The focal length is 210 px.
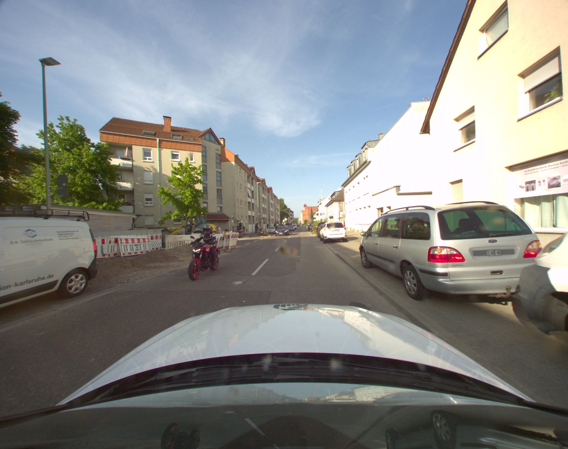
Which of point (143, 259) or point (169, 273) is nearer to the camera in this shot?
point (169, 273)

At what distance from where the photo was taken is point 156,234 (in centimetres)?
1560

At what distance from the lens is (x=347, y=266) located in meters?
7.62

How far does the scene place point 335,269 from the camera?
23.3ft

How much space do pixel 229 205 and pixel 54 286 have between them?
101ft

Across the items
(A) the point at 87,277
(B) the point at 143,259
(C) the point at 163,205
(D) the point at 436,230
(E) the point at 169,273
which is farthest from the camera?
(C) the point at 163,205

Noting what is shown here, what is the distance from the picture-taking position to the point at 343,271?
676 cm

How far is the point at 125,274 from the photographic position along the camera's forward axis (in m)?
7.08

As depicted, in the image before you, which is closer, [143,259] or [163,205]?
[143,259]

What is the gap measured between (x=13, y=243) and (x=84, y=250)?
1316 millimetres

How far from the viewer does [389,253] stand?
4737 millimetres

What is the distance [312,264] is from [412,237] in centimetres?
456

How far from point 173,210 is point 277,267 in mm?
25173

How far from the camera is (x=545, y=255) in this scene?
2.10m

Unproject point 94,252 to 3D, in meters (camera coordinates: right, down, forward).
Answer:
(-4.86, 0.74, 5.34)

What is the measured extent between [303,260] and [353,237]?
11.4 metres

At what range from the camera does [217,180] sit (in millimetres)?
35243

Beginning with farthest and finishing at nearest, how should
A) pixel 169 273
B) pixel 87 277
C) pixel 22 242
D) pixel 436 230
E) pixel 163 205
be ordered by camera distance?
1. pixel 163 205
2. pixel 169 273
3. pixel 87 277
4. pixel 22 242
5. pixel 436 230

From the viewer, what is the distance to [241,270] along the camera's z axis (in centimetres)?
715

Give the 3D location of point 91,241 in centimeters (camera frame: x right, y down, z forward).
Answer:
(-490, 44, 531)

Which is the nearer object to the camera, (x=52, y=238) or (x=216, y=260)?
(x=52, y=238)

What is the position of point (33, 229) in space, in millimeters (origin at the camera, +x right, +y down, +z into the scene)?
(-4991, 123, 4166)

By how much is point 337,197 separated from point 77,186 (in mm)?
44021
